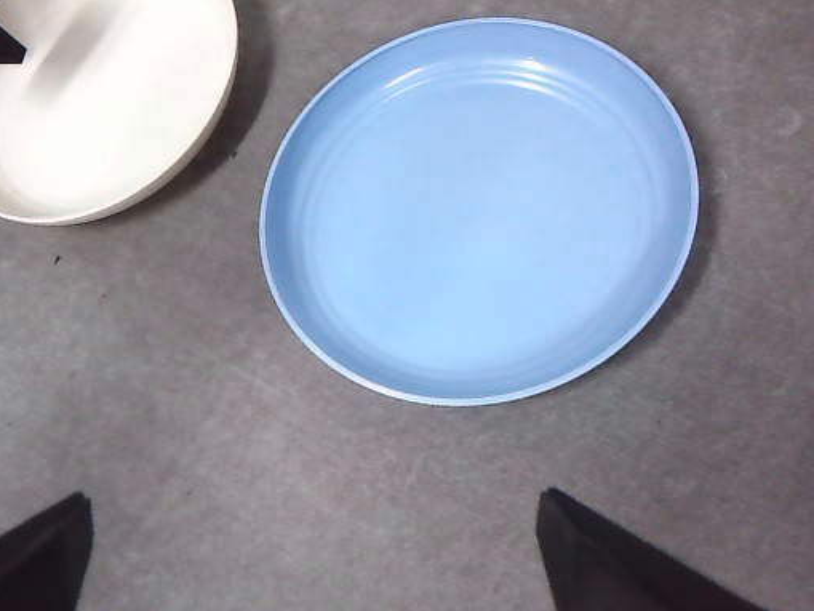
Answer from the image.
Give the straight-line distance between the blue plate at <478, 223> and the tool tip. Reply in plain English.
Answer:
Something like 25.9 cm.
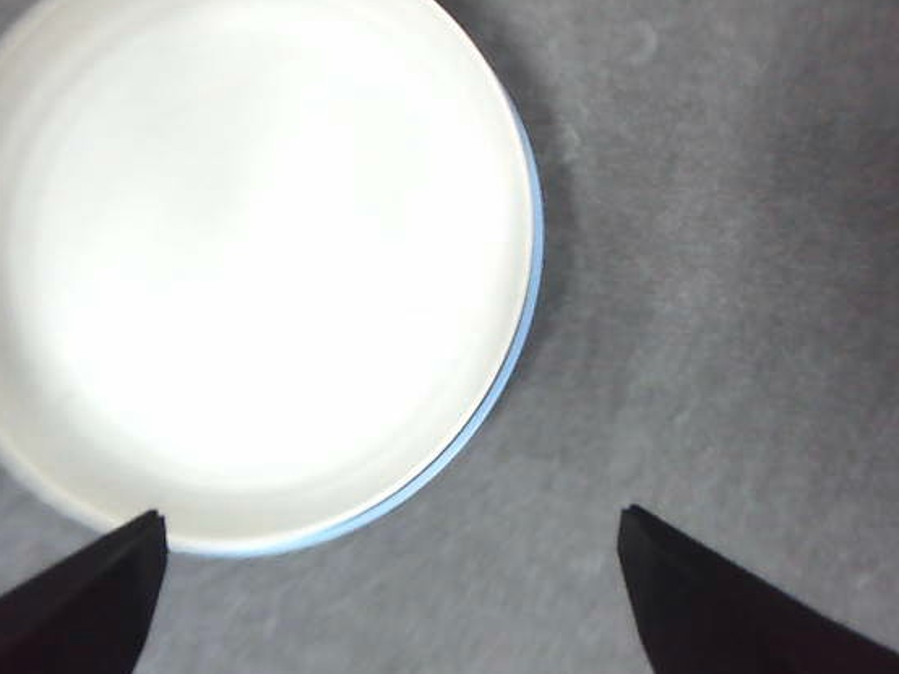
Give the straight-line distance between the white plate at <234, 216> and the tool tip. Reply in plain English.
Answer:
Something like 17.8 cm.
